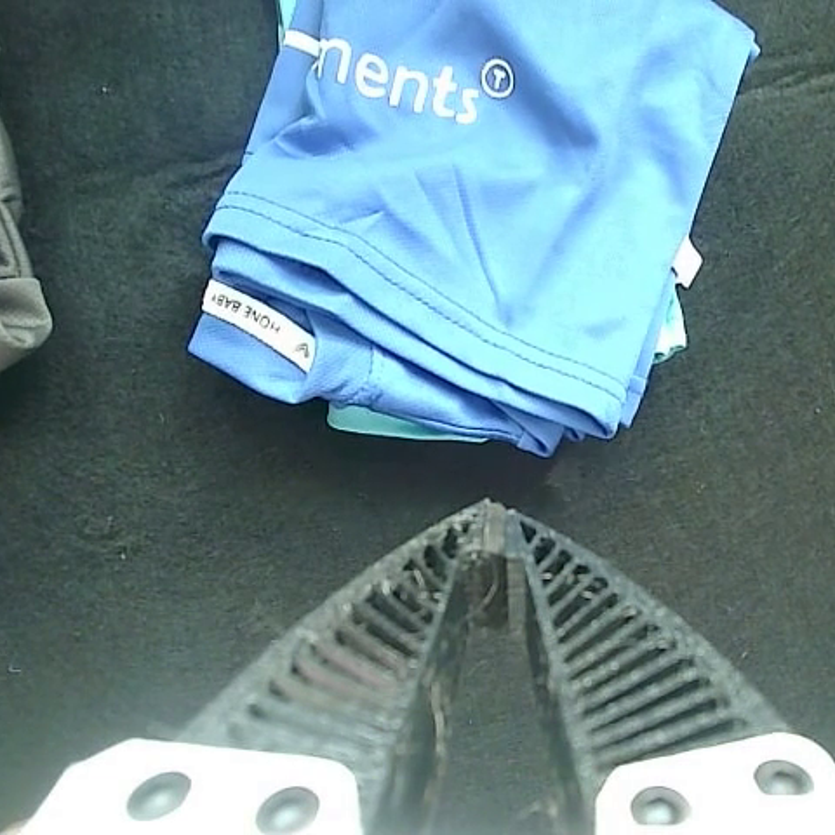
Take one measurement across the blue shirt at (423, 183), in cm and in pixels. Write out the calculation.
Actual size ≈ 16.0 cm
Opposite edges: (249, 140), (682, 247)
Size in the image = √((682 - 249)² + (247 - 140)²) = 446 px
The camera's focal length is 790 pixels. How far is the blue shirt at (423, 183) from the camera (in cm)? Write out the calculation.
Distance = focal length · actual size / size in the image = 790 · 16.0 / 446 = 28.3 cm
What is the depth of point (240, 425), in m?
0.290
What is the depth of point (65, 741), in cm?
27.4
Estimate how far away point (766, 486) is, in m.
0.359
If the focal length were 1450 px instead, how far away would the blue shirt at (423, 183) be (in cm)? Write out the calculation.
Distance = focal length · actual size / size in the image = 1450 · 16.0 / 446 = 52.0 cm
